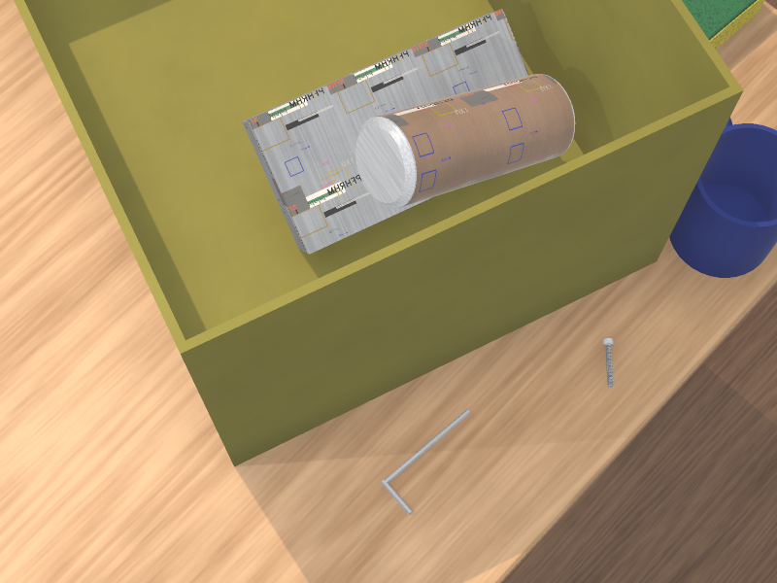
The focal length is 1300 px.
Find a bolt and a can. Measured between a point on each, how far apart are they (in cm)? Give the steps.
Bolt: pixel (609, 364), depth ~ 81.0 cm
Can: pixel (463, 139), depth ~ 73.3 cm
Gap in the image plane ~ 16.3 cm
Depth gap = 81.0 - 73.3 = 7.7 cm
Total distance = sqrt(gap in the image plane**2 + depth gap**2) = sqrt(16.3**2 + 7.7**2) = 18.0 cm
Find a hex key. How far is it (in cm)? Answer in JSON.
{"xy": [416, 457], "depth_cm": 79.1}
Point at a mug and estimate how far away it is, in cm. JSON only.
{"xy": [740, 195], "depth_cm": 85.2}
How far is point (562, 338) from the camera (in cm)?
82.1
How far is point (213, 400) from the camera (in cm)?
66.4
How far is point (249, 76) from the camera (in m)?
0.89
